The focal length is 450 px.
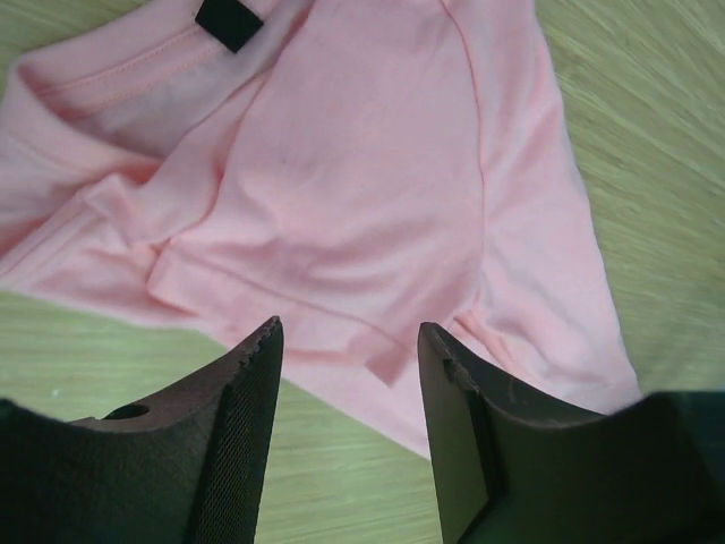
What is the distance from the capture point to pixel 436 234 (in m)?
0.25

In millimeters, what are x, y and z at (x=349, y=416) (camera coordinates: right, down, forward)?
(-10, 103, 323)

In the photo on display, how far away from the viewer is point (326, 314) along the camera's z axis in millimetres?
261

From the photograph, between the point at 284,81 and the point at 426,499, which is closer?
the point at 284,81

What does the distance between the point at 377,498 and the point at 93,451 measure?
0.41 meters

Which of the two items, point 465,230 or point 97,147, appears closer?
point 97,147

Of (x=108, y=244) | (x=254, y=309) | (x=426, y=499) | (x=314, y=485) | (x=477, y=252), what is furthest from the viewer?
(x=426, y=499)

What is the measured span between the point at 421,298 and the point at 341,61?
0.14 metres

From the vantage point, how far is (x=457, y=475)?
0.09 meters

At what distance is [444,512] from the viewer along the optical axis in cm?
10.6

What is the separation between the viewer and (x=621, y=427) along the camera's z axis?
4.1cm

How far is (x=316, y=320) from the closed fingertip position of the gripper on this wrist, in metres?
0.11

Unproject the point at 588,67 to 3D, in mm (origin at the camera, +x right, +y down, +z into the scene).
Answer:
(125, -115, 244)

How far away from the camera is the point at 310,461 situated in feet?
1.09

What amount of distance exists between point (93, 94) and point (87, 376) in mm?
136

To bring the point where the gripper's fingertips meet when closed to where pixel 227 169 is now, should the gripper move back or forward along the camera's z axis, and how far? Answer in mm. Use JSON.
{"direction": "forward", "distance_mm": 44}

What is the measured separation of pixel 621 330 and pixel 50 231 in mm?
457

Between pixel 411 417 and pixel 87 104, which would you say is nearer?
pixel 87 104

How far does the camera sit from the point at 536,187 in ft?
0.86

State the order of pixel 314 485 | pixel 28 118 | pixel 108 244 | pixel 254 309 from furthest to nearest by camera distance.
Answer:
1. pixel 314 485
2. pixel 254 309
3. pixel 108 244
4. pixel 28 118

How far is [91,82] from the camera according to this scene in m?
0.16

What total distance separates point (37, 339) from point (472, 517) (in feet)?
0.67

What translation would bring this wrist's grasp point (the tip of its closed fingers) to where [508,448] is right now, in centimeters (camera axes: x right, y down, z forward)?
(2.4, 0.6, -8.7)

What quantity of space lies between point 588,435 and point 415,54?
0.621 feet

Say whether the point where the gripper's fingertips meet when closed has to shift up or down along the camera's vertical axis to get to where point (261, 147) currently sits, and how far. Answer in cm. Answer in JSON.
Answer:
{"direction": "up", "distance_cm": 7.3}

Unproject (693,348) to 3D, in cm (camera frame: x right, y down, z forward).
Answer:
(40.0, 9.0, 53.3)

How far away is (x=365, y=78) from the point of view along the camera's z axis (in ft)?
0.63
